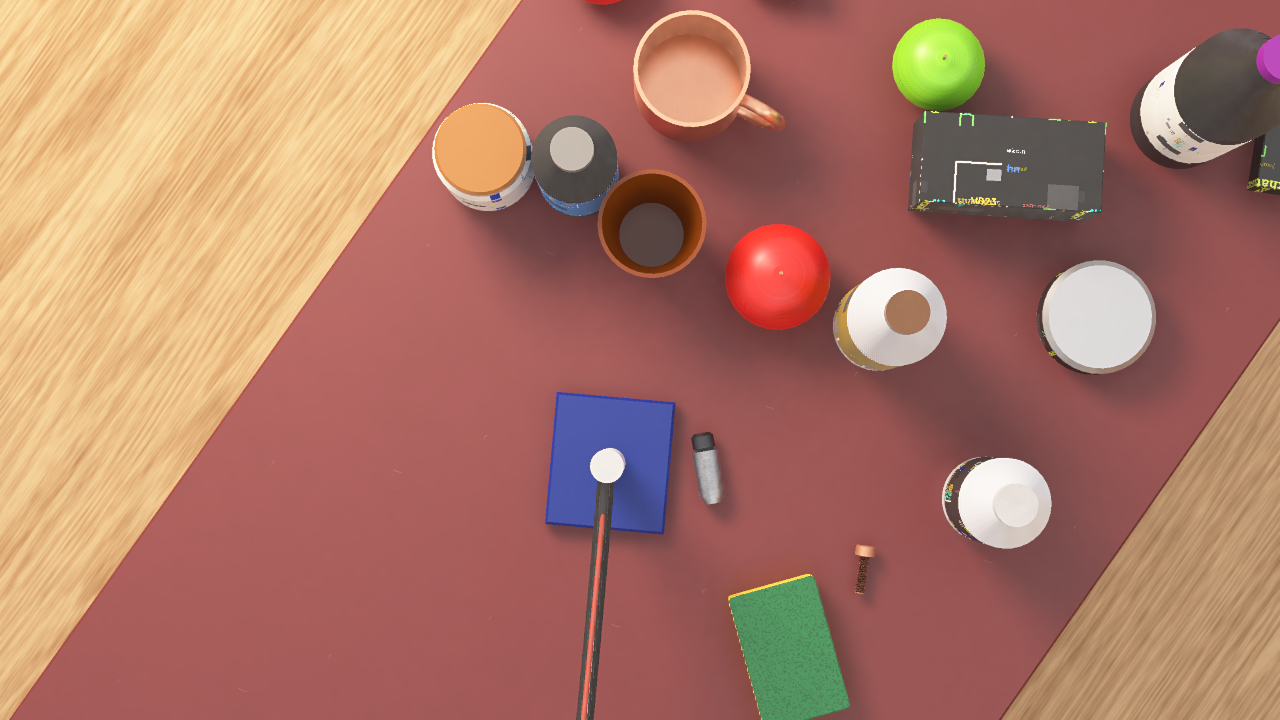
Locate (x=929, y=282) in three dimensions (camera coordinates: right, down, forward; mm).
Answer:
(202, -54, 1655)

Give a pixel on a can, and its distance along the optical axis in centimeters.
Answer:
(1096, 317), 176.7 centimeters

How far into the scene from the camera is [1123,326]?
1.767 meters

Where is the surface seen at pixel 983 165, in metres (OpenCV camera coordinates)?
(0.251, -0.142, 1.730)

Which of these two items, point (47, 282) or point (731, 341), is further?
point (47, 282)

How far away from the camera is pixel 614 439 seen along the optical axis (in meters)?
1.784

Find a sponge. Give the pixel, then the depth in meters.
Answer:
(789, 650), 1.763 meters

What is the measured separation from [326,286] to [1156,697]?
105.4 centimetres

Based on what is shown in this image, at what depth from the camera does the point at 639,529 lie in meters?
1.782

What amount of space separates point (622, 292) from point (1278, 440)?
3.005 feet

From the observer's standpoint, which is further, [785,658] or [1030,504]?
[785,658]

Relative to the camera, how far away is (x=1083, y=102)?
1807 millimetres

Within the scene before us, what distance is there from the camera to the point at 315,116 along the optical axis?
2.430 m

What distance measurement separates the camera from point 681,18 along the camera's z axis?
1.733 metres

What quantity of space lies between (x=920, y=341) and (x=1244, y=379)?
89.3cm

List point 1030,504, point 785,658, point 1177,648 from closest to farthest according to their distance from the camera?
point 1030,504 → point 785,658 → point 1177,648

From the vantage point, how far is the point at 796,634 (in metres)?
1.764

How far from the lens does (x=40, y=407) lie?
2.421m

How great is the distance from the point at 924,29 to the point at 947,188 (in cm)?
12.3
